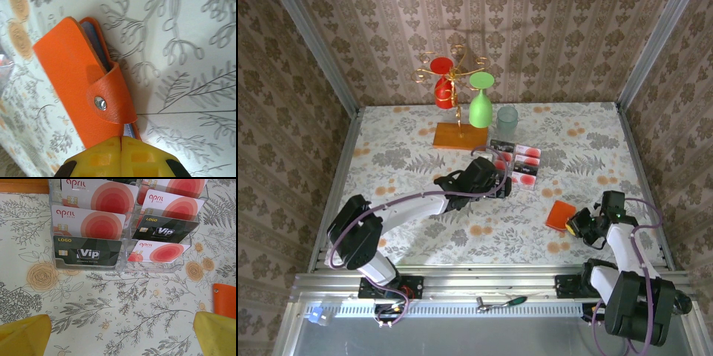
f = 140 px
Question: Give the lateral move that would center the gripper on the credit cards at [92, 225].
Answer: 3.6 cm to the left

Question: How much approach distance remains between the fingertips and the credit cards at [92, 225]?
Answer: 11.4 cm

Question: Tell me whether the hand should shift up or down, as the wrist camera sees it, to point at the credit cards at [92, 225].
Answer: Up

